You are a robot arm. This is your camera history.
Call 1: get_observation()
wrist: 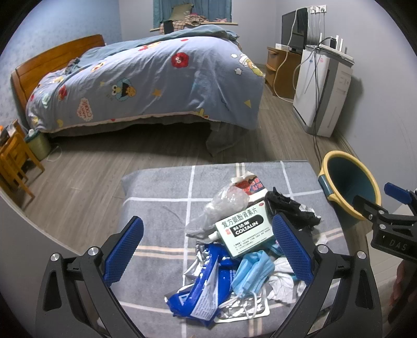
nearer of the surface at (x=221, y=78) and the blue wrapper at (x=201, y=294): The blue wrapper at (x=201, y=294).
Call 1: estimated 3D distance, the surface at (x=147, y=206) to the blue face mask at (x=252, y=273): 0.262m.
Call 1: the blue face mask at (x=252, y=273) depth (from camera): 0.219m.
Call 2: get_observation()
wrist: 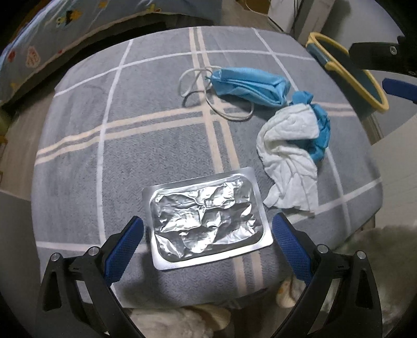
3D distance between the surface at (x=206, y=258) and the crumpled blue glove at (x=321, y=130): 0.148m.
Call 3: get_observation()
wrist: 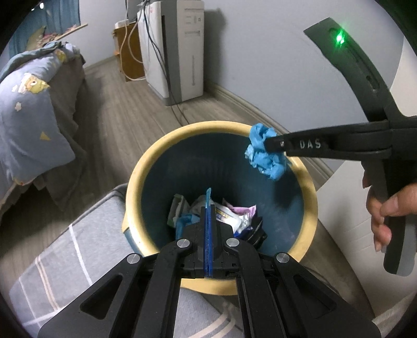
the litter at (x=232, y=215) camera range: 0.370m.
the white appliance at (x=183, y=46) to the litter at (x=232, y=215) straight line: 0.730m.
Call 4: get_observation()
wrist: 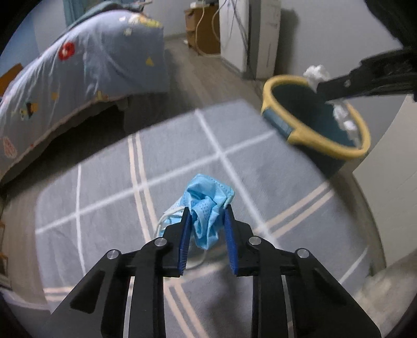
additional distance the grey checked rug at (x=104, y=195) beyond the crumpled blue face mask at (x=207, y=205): 0.091m.
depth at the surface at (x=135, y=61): 0.377m.
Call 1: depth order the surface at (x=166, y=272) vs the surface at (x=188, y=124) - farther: The surface at (x=188, y=124).
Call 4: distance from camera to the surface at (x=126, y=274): 0.061m.
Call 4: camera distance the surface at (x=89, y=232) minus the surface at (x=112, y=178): -0.048m.
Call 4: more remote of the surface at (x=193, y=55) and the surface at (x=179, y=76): The surface at (x=193, y=55).
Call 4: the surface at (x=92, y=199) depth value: 0.200m.
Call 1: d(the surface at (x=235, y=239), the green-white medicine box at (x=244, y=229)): 0.024m.
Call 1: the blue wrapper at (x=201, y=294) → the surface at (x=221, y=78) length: 0.661m.
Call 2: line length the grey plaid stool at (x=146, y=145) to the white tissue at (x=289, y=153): 0.131m.
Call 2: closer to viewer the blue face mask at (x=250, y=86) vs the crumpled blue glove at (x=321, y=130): The crumpled blue glove.
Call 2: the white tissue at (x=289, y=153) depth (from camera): 0.125m.
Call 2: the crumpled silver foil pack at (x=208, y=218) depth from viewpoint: 0.124m.
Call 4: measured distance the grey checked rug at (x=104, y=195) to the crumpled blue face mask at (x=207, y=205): 0.181m.
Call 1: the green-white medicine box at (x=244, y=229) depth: 0.261m.
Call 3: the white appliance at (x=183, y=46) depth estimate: 0.568m.
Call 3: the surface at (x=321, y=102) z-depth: 0.384m.
